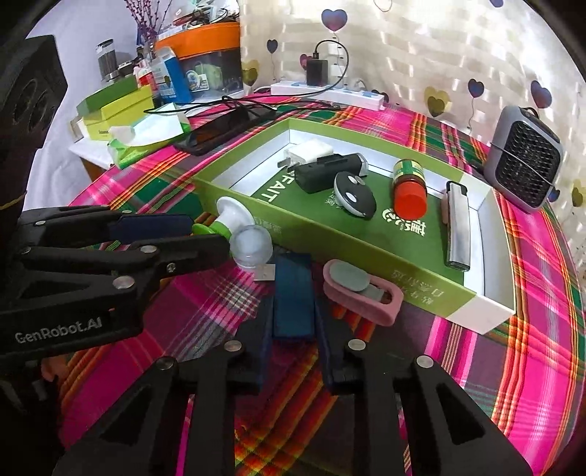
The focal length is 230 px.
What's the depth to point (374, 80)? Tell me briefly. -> From the lens, point (374, 80) is about 39.9 cm away.
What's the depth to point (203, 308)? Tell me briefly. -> From the lens, point (203, 308) is about 12.8 cm away.
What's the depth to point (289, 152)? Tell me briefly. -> From the lens, point (289, 152) is about 20.3 cm away.
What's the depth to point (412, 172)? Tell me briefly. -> From the lens, point (412, 172) is about 16.1 cm away.
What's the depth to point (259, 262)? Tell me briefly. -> From the lens, point (259, 262) is about 13.5 cm away.
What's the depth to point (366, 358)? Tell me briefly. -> From the lens, point (366, 358) is about 6.7 cm away.
